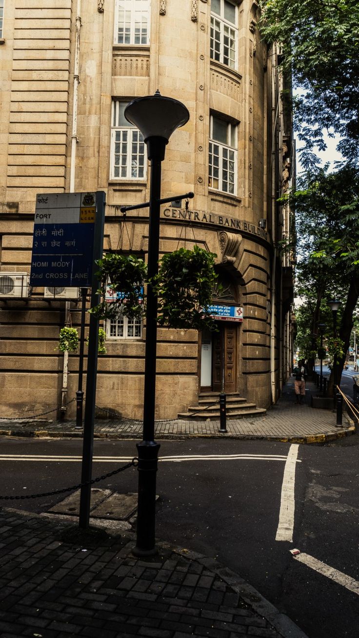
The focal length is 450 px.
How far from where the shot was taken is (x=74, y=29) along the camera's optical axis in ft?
48.6

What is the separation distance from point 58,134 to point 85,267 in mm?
10604

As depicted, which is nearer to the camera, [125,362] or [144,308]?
[144,308]

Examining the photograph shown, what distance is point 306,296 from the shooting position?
1537 inches

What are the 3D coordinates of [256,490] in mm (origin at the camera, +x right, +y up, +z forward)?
(1221, -2732, 7160)

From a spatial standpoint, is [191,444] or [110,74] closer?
[191,444]

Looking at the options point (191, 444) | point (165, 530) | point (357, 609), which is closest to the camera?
point (357, 609)

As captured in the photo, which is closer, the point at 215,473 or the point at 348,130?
the point at 215,473

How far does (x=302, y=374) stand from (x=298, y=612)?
1719 cm

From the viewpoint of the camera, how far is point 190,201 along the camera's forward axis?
14.8m

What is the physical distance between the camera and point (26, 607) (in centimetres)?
362

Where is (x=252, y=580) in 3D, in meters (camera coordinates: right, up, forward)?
(0.72, -2.58, 4.45)

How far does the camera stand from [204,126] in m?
15.3

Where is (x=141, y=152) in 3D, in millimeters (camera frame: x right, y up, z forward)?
(-1264, 5499, 14875)

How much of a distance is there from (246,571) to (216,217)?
1207 centimetres

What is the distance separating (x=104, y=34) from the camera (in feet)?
48.5

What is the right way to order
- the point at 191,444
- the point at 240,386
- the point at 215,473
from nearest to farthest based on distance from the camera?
the point at 215,473, the point at 191,444, the point at 240,386

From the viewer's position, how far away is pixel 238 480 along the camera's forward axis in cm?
774

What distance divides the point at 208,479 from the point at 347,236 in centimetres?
1120

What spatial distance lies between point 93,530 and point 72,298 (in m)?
9.11

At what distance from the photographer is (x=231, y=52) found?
55.7ft

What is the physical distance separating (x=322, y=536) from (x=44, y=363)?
10.4 metres

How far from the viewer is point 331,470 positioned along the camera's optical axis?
27.8ft
